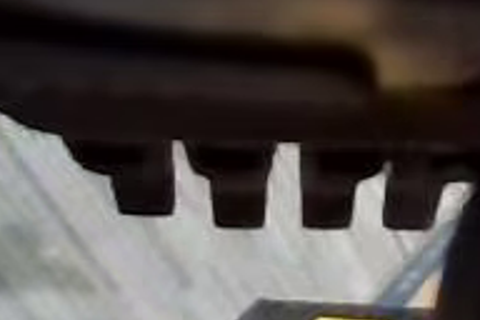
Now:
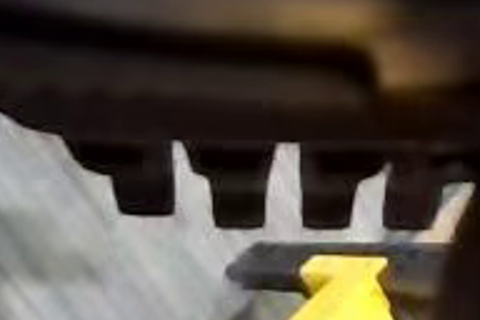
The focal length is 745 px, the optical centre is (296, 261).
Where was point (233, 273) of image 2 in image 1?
out of view
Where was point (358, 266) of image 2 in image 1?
out of view
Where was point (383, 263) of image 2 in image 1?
out of view
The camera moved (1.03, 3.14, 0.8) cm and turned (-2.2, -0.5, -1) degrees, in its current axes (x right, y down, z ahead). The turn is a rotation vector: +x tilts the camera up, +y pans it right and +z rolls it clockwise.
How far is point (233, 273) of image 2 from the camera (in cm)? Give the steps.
In image 1: out of view, so can't triangulate
Depth: about 78.6 cm
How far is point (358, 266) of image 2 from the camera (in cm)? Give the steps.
In image 1: out of view, so can't triangulate
Depth: about 61.6 cm
